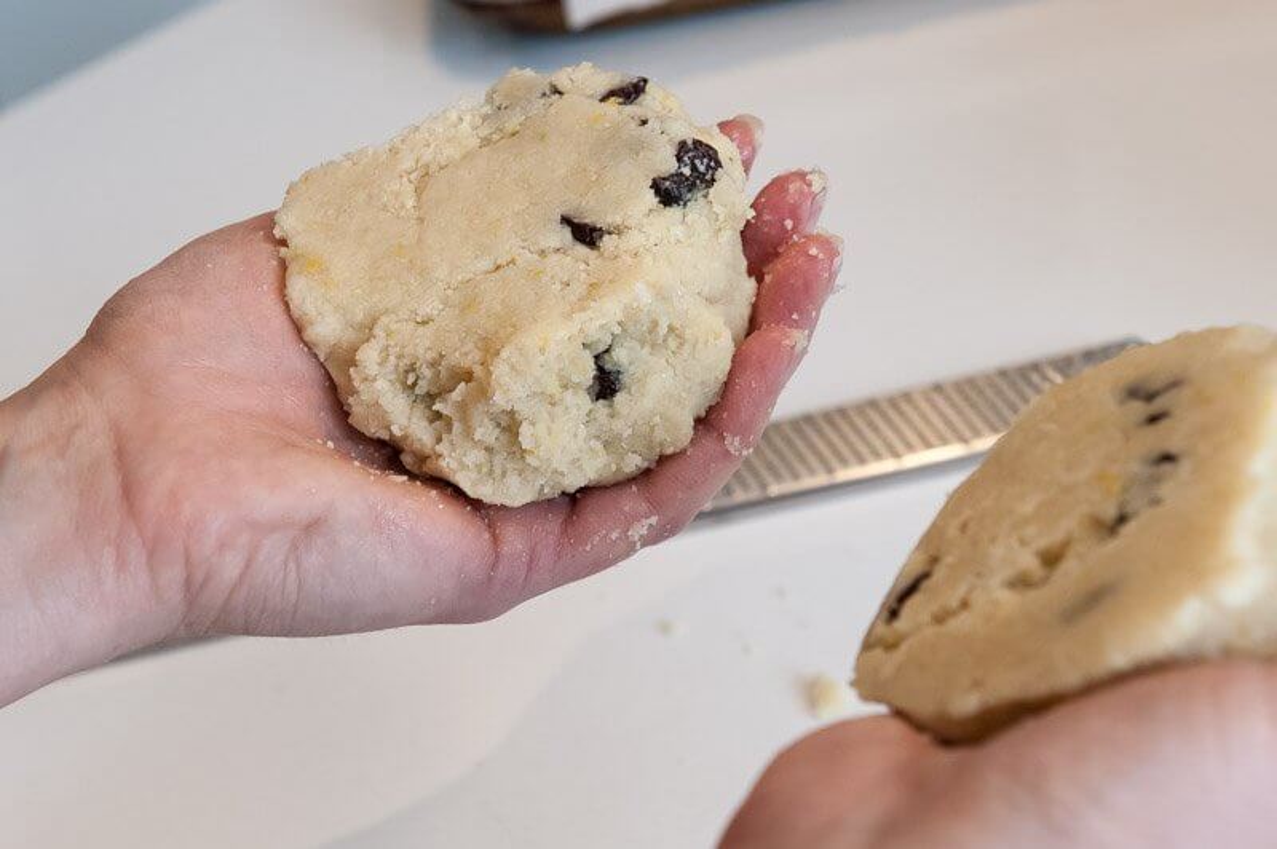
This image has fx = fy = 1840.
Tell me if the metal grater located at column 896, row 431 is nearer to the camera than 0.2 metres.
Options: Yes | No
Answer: No
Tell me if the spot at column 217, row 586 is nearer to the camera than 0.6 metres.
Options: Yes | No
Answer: Yes
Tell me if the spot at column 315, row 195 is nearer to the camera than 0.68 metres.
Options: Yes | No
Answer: Yes
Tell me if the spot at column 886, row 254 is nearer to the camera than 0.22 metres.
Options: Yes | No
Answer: No
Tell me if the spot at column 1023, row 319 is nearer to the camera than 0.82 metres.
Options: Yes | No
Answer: Yes
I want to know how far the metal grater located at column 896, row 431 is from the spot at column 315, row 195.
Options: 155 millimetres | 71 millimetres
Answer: 155 millimetres
